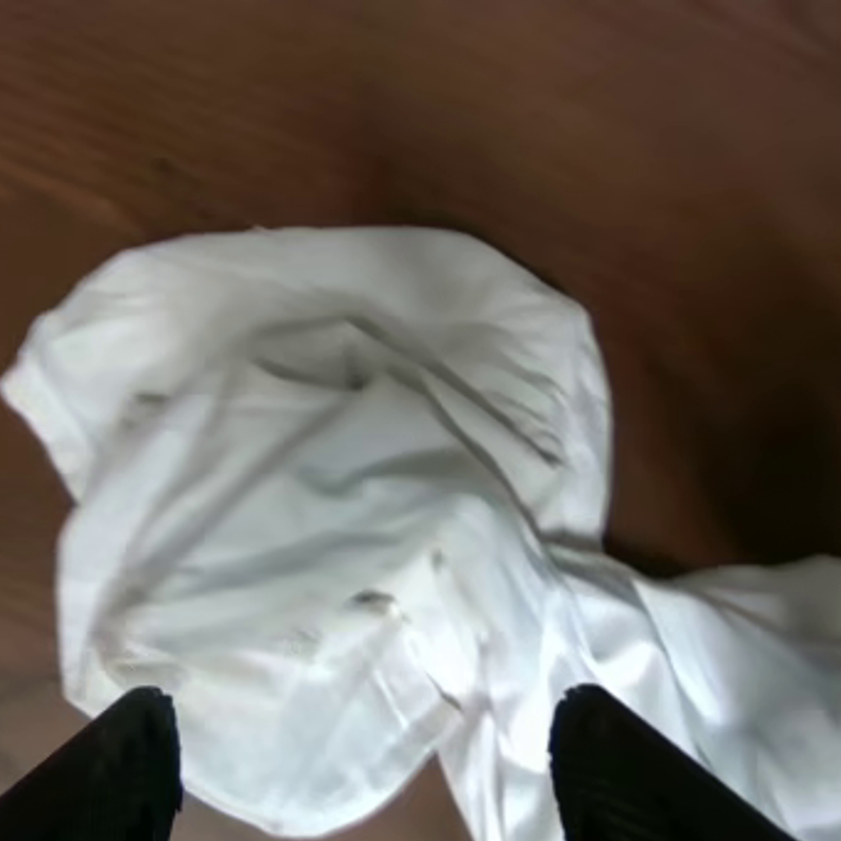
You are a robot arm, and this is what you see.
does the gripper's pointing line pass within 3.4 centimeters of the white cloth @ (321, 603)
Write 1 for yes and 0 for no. 0
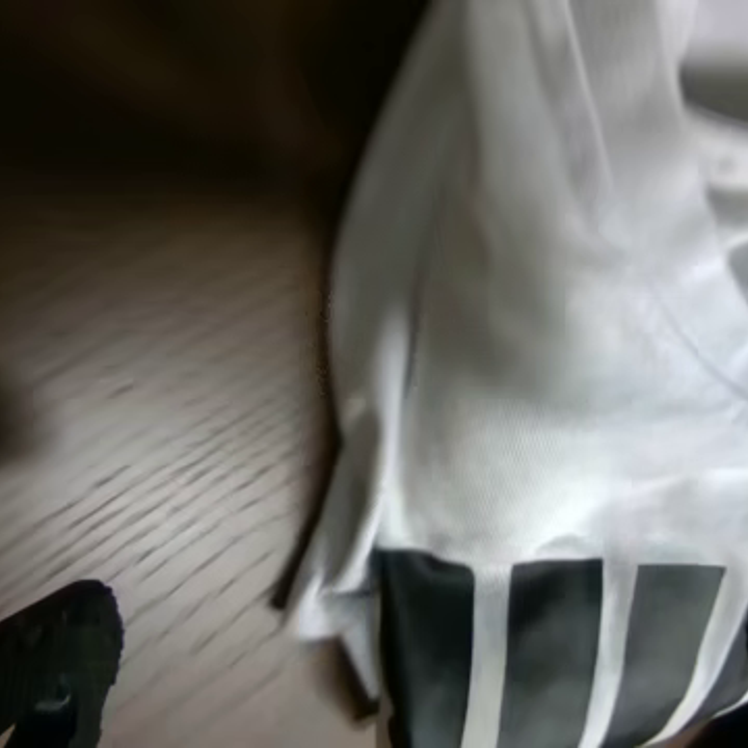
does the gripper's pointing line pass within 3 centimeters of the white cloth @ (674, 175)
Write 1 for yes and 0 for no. 0
